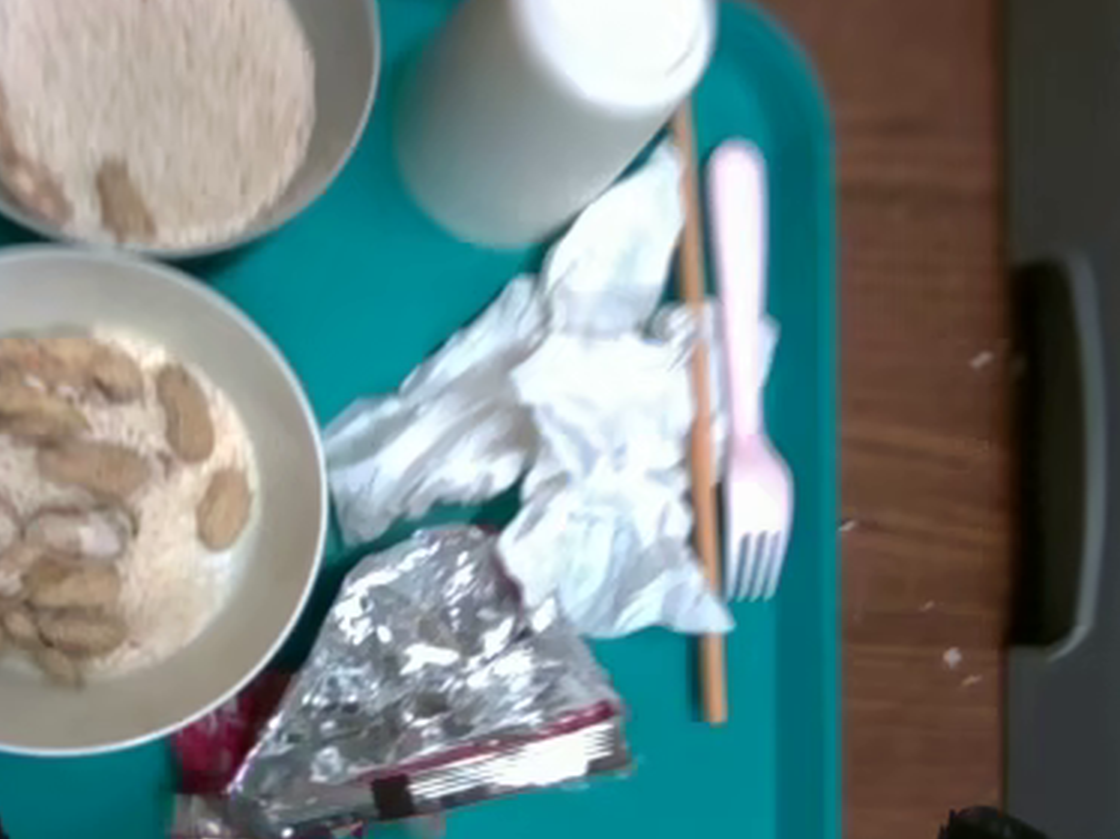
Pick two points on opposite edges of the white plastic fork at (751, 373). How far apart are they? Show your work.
Real span ≈ 15.8 cm
Opposite edges: (742, 141), (761, 596)
Apparent span = √((761 - 742)² + (596 - 141)²) = 455 px
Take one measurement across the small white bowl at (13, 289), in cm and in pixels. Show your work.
Real span ≈ 11.9 cm
Opposite edges: (55, 247), (55, 753)
Apparent span = 753 - 247 = 506 px
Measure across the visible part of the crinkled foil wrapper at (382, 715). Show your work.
Real span ≈ 6.5 cm
Opposite edges: (349, 577), (407, 816)
Apparent span = √((407 - 349)² + (816 - 577)²) = 246 px
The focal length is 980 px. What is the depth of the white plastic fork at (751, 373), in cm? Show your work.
Depth = focal length · real span / apparent span = 980 · 15.8 / 455 = 34.0 cm
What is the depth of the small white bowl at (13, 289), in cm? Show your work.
Depth = focal length · real span / apparent span = 980 · 11.9 / 506 = 23.0 cm
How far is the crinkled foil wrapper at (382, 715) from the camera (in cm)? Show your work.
Depth = focal length · real span / apparent span = 980 · 6.5 / 246 = 25.9 cm
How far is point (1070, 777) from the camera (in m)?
0.360
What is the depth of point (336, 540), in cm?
29.1
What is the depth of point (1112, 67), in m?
0.352
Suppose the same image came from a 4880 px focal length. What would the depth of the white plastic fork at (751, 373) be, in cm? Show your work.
Depth = focal length · real span / apparent span = 4880 · 15.8 / 455 = 169.5 cm
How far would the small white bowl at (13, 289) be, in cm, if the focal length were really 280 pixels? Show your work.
Depth = focal length · real span / apparent span = 280 · 11.9 / 506 = 6.6 cm
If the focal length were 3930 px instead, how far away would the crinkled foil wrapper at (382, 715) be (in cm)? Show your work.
Depth = focal length · real span / apparent span = 3930 · 6.5 / 246 = 103.8 cm
